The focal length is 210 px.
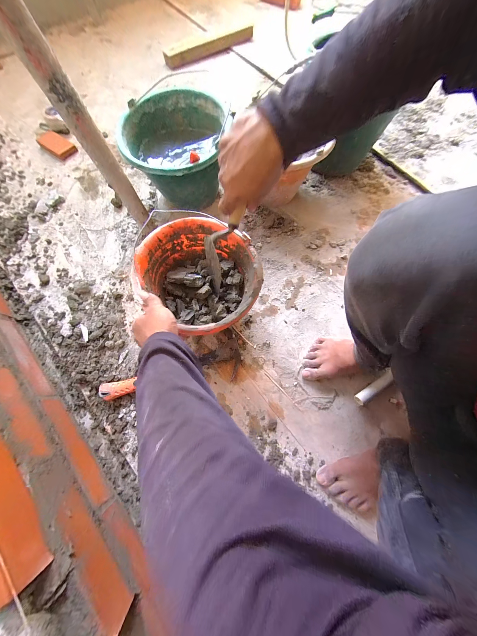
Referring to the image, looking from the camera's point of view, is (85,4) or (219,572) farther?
(85,4)

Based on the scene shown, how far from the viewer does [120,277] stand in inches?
21.76

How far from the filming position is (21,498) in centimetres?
28.8

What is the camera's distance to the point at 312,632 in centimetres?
9.1

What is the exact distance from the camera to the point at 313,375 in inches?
18.80

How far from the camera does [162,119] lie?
0.54 m

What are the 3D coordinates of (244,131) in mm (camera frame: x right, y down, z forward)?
(7, -221, 244)

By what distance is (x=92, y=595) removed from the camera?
0.922ft

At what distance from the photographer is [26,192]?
62.4cm

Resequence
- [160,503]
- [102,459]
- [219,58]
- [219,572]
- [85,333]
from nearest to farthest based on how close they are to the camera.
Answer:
[219,572]
[160,503]
[102,459]
[85,333]
[219,58]

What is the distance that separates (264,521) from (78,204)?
2.774ft

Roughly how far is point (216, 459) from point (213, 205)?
0.66 m

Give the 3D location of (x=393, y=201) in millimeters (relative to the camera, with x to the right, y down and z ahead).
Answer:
(502, -378, 665)

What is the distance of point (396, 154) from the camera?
710mm

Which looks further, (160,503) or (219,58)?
(219,58)

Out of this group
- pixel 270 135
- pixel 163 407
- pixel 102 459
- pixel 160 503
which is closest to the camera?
pixel 160 503

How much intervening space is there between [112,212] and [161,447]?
697 mm

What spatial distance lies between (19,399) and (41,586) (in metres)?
0.28

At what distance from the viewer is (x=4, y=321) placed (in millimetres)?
482

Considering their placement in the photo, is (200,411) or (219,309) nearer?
(200,411)

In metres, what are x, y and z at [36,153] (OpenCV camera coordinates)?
(-0.657, -0.533, 0.666)

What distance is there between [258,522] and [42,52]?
1.820ft

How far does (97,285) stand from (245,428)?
1.703 ft
